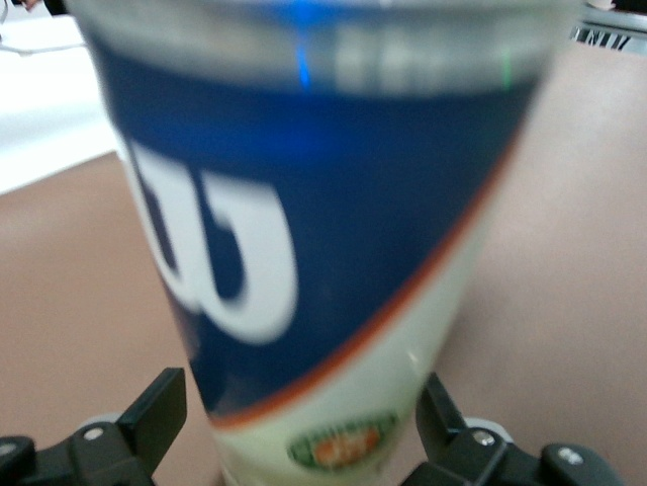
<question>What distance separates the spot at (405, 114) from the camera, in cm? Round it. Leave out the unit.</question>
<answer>11</answer>
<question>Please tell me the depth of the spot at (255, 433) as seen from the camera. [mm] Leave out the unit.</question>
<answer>121</answer>
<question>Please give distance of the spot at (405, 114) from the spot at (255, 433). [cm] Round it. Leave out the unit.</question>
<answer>10</answer>
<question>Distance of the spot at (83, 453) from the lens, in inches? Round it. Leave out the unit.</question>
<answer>4</answer>
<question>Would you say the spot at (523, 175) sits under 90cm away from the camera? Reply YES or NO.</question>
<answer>YES.</answer>
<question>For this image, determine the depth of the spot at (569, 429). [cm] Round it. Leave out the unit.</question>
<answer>22</answer>
